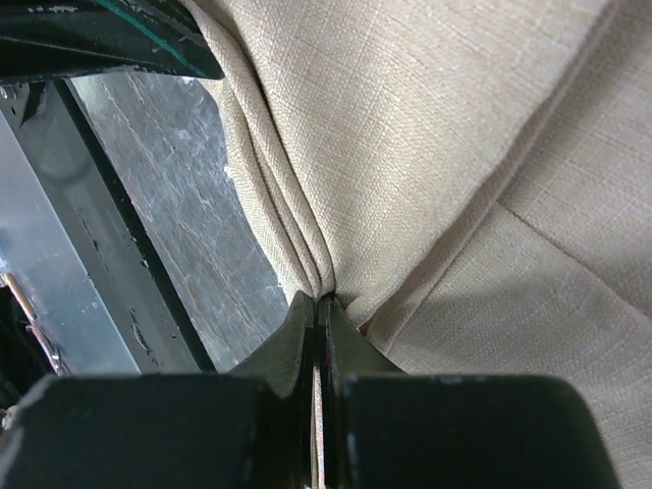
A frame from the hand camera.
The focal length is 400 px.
Prompt: Fingertips: closer than 10 centimeters to the cloth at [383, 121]?
A: No B: Yes
Response: B

